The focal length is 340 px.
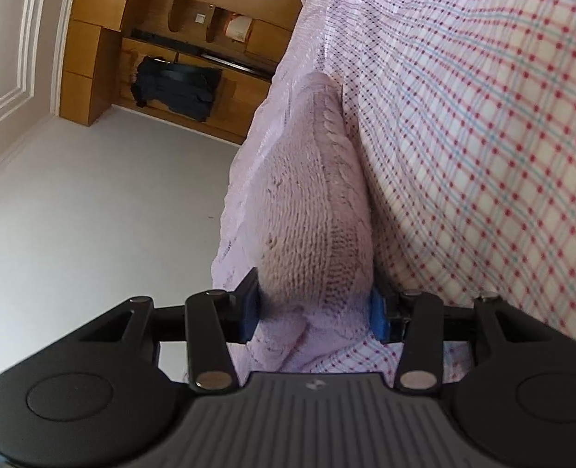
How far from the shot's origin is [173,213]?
3.127m

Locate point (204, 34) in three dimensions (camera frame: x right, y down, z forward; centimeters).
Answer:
(-95.9, -214.0, 326.3)

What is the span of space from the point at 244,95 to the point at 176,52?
936mm

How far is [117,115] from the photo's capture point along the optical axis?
3.930 m

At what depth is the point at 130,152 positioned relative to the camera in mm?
3511

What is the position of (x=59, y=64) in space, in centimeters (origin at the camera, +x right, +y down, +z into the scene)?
(-266.3, -180.9, 295.7)

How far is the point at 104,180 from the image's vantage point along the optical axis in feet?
10.051

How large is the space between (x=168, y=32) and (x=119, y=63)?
0.760 metres

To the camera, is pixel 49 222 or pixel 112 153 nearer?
pixel 49 222

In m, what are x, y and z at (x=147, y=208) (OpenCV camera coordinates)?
(-1.315, -0.213, 3.052)

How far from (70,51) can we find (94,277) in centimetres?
254.5

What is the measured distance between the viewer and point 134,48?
3.309 m

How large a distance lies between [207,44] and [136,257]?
2377 millimetres

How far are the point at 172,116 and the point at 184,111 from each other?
0.437 m

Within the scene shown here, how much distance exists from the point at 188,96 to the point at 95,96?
3.989 feet

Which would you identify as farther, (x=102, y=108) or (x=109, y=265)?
(x=102, y=108)

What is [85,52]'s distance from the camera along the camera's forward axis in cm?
291.2

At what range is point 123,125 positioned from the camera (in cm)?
383.2

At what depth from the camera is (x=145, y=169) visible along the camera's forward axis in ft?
11.193

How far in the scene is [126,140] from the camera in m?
3.648

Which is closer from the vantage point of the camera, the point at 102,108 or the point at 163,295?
the point at 163,295
